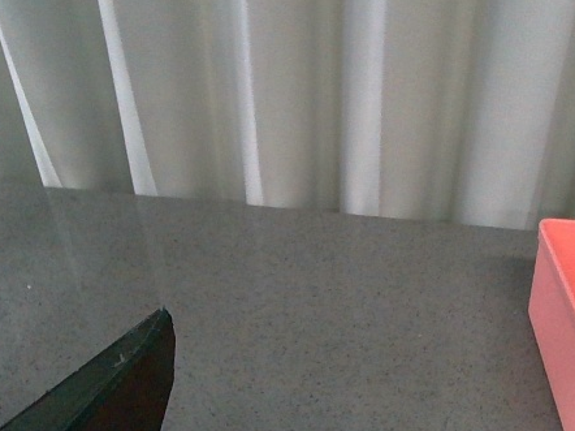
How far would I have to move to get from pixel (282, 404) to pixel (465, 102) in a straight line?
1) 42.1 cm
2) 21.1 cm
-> 1
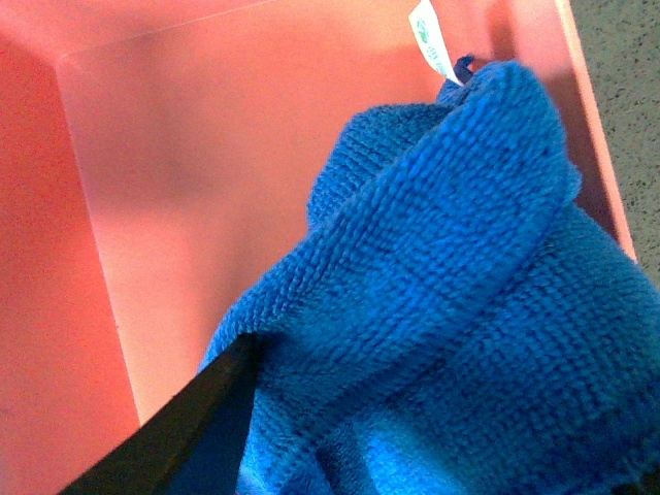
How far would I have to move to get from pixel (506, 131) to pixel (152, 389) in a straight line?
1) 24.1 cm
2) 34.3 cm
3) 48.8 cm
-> 1
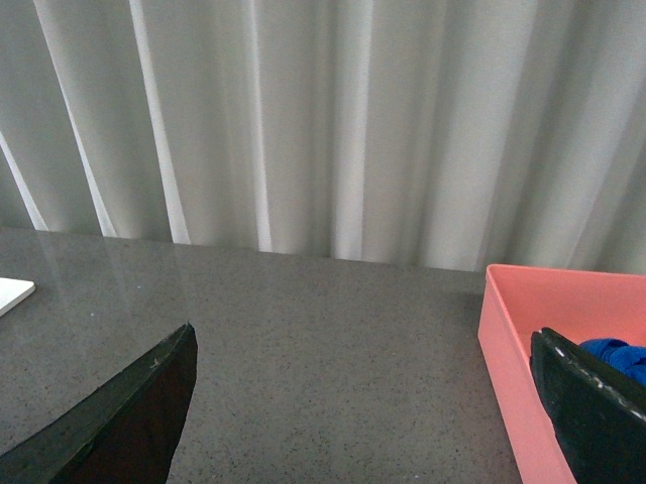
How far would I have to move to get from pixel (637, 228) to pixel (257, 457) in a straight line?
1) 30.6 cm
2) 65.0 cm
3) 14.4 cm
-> 2
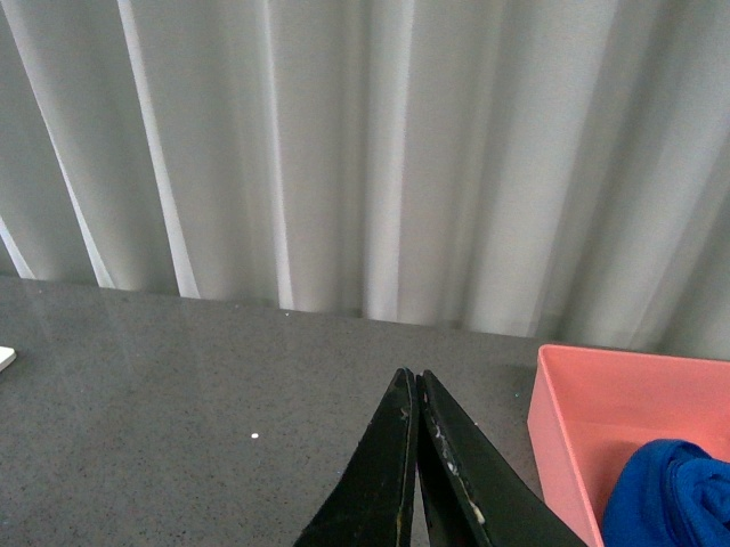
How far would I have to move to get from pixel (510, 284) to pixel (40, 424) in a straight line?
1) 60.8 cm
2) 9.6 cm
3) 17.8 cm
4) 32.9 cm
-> 1
